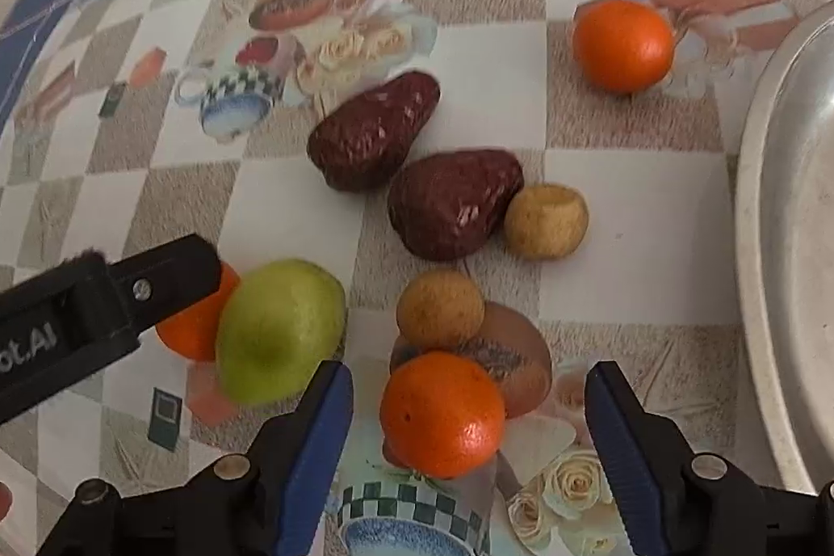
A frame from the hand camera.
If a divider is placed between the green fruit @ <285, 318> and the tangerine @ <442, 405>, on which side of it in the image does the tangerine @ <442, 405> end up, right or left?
Right

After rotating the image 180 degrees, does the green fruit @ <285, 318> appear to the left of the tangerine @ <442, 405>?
No

